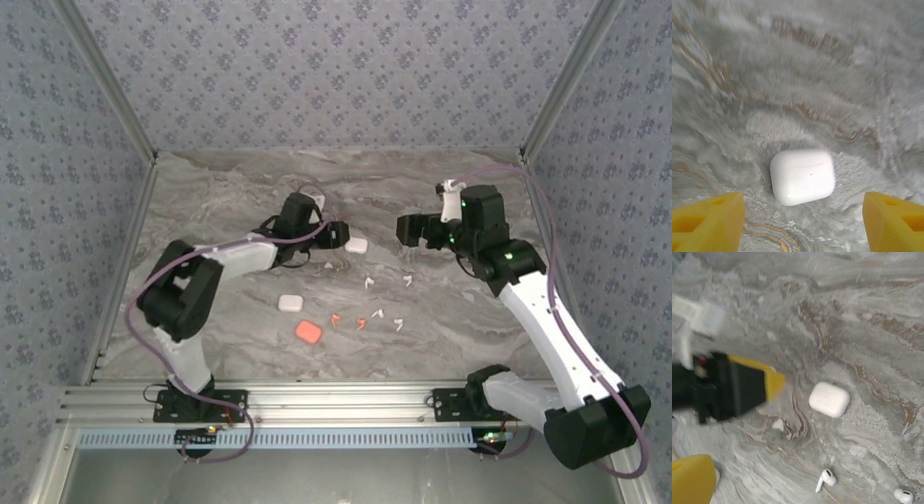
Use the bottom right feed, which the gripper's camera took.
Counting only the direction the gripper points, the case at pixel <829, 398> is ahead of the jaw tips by 0.24 m.
